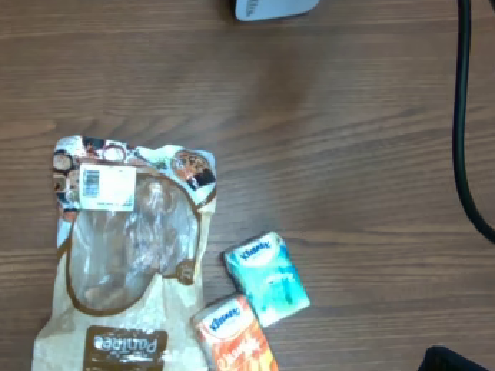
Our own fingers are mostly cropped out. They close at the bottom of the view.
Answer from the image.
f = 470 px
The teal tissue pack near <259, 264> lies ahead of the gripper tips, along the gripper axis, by 28 cm.
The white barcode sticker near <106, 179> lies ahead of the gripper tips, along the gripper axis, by 31 cm.
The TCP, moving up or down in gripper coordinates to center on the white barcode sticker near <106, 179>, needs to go 9 cm down.
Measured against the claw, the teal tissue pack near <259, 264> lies right.
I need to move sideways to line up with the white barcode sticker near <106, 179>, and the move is 8 cm to the left.
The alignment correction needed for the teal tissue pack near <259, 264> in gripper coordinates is 6 cm to the right and 16 cm down.
